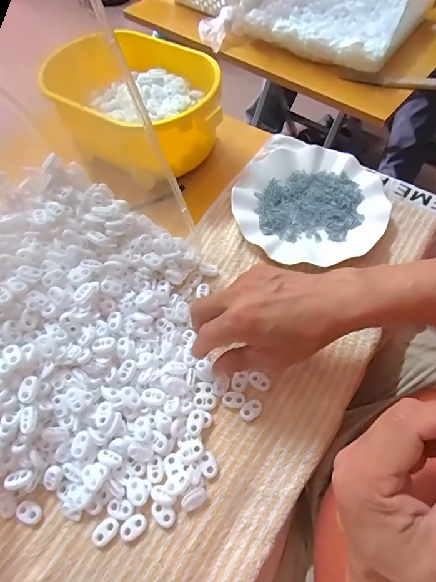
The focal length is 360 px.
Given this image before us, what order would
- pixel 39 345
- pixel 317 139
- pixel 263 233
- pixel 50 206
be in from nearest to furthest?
pixel 39 345 → pixel 50 206 → pixel 263 233 → pixel 317 139

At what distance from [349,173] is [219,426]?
0.348 m

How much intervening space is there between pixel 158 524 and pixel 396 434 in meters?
0.225

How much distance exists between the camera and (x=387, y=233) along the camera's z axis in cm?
43.4

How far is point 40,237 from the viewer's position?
14.56 inches

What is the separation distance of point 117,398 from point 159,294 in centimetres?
11.2

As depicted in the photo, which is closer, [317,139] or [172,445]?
[172,445]

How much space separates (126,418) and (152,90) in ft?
1.375

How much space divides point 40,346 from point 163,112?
325 millimetres

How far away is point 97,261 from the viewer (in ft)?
1.230

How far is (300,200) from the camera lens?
460 millimetres

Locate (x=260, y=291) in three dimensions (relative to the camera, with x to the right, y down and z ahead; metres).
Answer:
(0.034, 0.000, 0.291)

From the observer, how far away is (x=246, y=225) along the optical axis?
1.419ft

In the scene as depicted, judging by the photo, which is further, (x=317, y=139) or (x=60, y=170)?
(x=317, y=139)

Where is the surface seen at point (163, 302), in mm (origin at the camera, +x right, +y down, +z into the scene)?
(-58, 12, 389)

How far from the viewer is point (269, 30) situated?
2.058ft

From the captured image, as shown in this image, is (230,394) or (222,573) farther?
(230,394)

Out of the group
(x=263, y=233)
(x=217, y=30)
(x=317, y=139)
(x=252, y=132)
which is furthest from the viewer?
(x=317, y=139)

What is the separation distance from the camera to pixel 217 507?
1.010ft

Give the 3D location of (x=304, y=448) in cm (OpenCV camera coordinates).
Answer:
(7.9, 14.3, 32.9)

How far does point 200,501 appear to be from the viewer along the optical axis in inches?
12.07

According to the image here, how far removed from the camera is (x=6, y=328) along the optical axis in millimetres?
325

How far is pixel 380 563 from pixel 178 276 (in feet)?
0.965
